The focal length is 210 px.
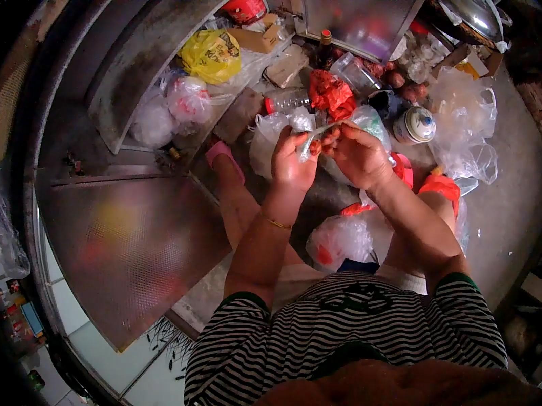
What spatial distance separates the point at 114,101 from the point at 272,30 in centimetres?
55.9

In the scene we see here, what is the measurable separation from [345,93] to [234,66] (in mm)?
398

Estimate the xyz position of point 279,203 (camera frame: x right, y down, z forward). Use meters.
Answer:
(0.014, 0.001, 0.339)

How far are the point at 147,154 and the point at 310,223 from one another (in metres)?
0.678

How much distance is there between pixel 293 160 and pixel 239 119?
0.529m

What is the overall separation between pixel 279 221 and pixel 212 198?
1.610 ft

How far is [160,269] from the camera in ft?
2.857

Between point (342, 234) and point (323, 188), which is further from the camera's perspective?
point (323, 188)

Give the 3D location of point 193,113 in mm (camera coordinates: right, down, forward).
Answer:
(-257, -288, 599)

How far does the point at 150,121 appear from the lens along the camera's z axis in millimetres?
570

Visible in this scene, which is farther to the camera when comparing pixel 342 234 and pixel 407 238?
pixel 342 234

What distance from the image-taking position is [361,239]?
0.657m

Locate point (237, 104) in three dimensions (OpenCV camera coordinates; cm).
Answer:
(-14.2, -39.3, 76.6)

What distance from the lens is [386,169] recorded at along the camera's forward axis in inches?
10.79

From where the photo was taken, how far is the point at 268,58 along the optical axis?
0.646 m

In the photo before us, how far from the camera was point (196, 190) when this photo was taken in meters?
0.763

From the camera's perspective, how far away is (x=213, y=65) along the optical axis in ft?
1.802

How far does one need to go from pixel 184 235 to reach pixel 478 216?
4.816 ft

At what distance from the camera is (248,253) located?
14.03 inches

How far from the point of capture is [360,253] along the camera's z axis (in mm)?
691

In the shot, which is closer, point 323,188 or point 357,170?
point 357,170
